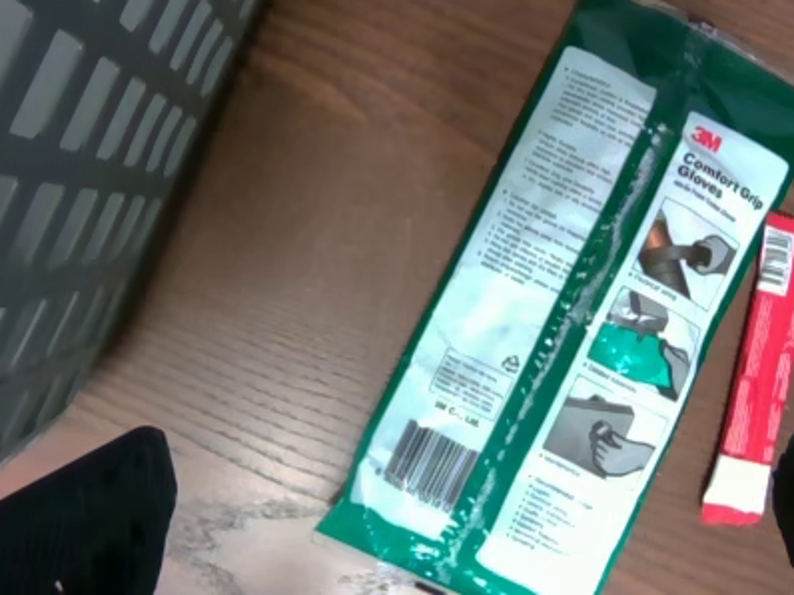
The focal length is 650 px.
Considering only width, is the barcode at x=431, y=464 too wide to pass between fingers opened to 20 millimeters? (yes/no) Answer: yes
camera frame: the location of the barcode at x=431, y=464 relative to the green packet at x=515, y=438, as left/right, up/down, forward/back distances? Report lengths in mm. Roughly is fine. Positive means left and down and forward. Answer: (+39, +11, -3)
